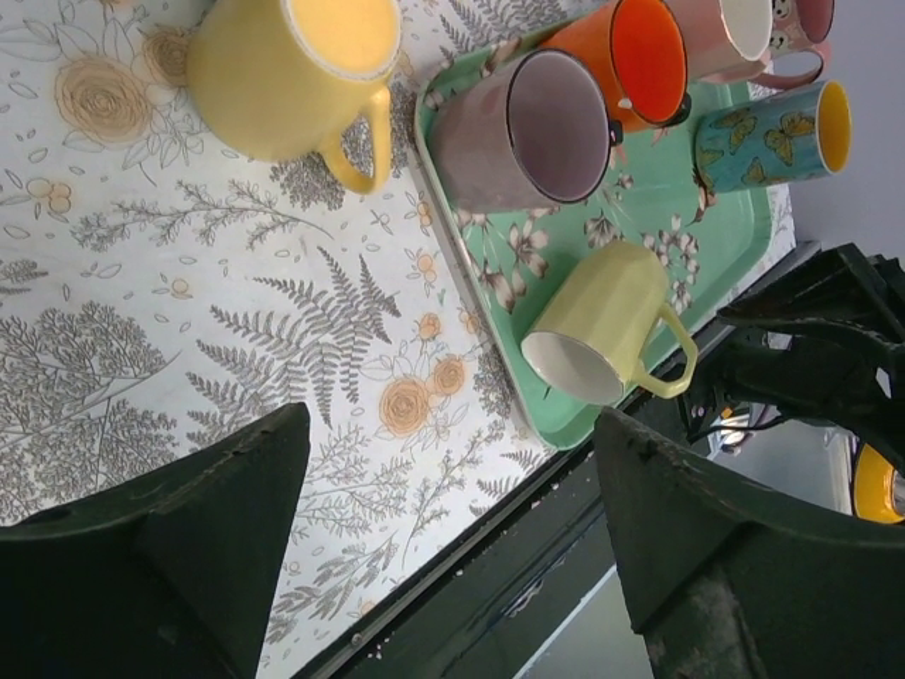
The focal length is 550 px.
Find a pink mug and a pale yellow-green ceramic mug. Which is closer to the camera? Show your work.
Pink mug: at (802, 21), depth ≈ 43.9 cm
Pale yellow-green ceramic mug: at (583, 347), depth ≈ 37.9 cm
Comparison: 37.9 < 43.9
Closer to the camera: pale yellow-green ceramic mug
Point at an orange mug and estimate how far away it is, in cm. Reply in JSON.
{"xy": [629, 43], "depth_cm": 40.0}
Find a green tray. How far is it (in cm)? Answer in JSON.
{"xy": [709, 246], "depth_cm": 59.8}
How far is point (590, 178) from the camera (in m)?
0.347
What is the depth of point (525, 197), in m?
0.328
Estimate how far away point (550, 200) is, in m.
0.321
